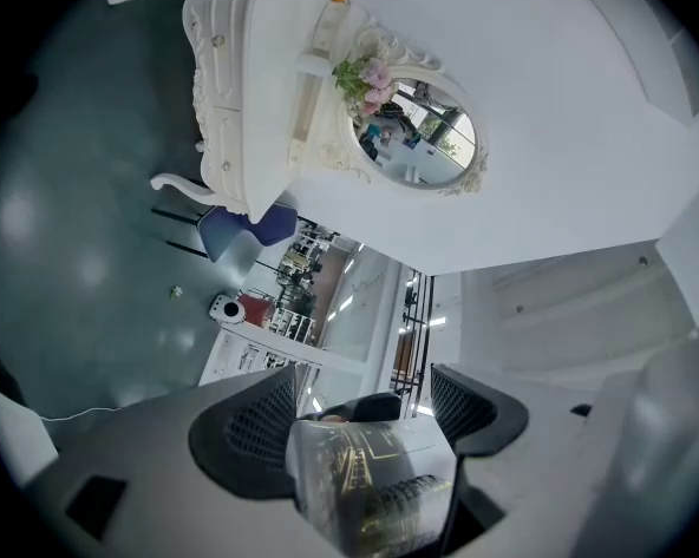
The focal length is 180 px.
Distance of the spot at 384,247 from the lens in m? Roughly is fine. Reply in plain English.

In camera coordinates, the spot at 384,247 has a depth of 1.3 meters.

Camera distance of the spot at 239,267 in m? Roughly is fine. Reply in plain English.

The estimated depth of the spot at 239,267 from the camera is 2.3 meters.

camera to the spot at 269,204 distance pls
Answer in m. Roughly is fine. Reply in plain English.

The depth of the spot at 269,204 is 0.8 meters.

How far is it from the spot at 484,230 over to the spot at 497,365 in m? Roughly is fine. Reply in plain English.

Between the spot at 484,230 and the spot at 497,365, the distance is 4.2 meters.

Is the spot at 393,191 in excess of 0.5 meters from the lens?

yes

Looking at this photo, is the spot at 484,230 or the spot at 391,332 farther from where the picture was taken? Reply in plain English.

Of the spot at 484,230 and the spot at 391,332, the one with the larger depth is the spot at 391,332.

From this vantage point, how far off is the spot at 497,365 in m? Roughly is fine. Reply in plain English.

The depth at the spot at 497,365 is 3.1 meters.

